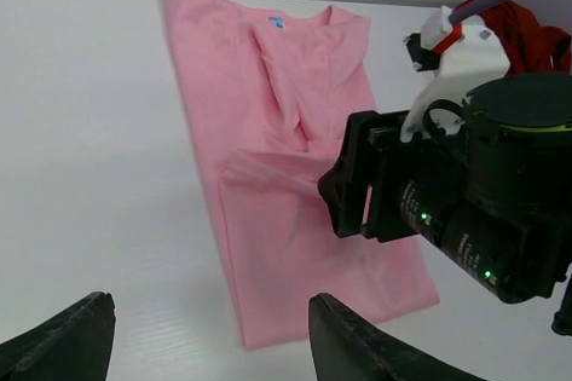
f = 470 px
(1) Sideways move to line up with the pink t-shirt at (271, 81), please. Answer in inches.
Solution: 2.0 inches to the right
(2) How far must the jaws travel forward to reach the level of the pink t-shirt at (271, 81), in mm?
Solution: 370 millimetres
